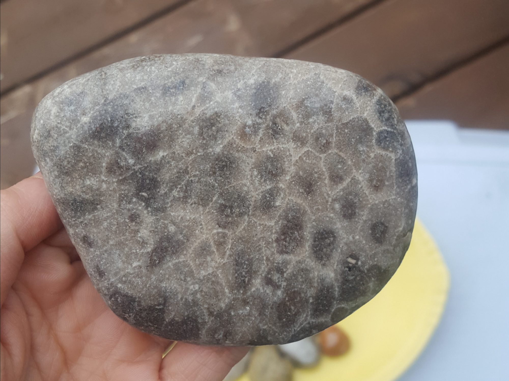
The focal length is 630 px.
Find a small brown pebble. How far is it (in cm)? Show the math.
Pixel: (334, 341)
Edges: (320, 332), (347, 350)
Apparent size = √((347 − 320)² + (350 − 332)²) = 32 px
Real size ≈ 1.7 cm
Distance from the camera = focal length × real size / apparent size = 630 × 1.7 / 32 = 33.5 cm
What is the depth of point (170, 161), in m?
0.223
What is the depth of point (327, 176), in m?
0.226
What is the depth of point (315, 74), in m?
0.226
